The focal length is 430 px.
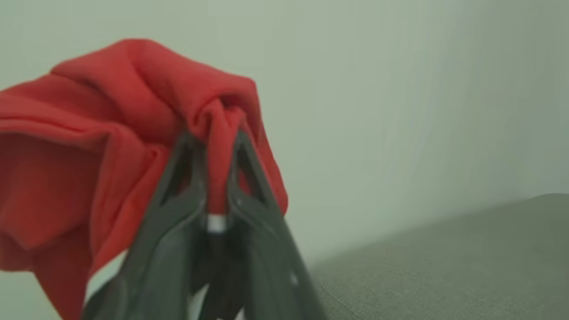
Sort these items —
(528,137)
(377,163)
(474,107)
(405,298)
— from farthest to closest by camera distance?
1. (528,137)
2. (474,107)
3. (377,163)
4. (405,298)

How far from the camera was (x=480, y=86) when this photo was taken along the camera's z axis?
0.918 m

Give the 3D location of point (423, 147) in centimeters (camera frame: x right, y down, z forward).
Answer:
(26.1, -2.6, 85.5)

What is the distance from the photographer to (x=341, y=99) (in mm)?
672

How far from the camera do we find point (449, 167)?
0.935 m

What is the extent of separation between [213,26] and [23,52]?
21.5 cm

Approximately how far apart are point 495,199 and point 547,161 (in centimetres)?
21.7

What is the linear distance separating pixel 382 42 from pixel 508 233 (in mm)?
473

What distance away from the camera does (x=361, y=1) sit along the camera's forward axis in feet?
2.065

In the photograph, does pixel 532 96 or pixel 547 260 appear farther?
pixel 532 96

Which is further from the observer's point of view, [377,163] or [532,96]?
[532,96]

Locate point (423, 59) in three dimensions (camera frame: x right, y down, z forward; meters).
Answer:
(0.239, -0.175, 0.767)

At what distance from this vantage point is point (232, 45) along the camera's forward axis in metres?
0.512

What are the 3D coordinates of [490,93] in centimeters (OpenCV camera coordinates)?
(43.0, -14.3, 95.4)

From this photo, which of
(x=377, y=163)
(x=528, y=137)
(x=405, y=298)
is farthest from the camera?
(x=528, y=137)

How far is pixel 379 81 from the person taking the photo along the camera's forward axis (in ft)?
2.341

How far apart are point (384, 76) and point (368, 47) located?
0.068 meters

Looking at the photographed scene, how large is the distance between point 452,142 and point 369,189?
0.235 meters

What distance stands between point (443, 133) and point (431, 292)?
1.123ft

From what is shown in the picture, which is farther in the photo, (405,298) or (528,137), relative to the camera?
(528,137)

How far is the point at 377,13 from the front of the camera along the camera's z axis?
65.8 cm

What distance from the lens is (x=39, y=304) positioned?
0.445 metres

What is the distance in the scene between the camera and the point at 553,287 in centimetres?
71.8
